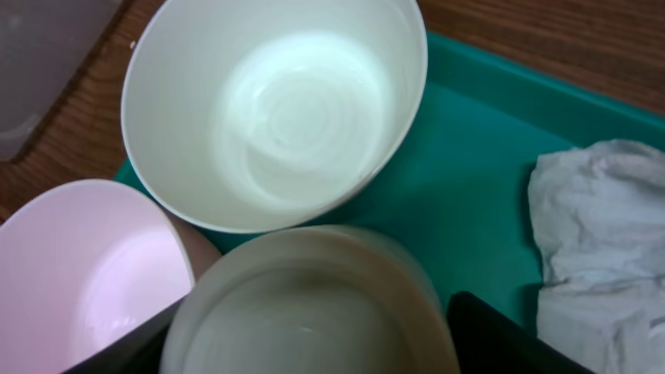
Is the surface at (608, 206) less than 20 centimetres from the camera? Yes
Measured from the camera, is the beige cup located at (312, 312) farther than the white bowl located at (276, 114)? No
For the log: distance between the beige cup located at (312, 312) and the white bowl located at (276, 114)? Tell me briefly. The beige cup located at (312, 312) and the white bowl located at (276, 114) are 116 millimetres apart.
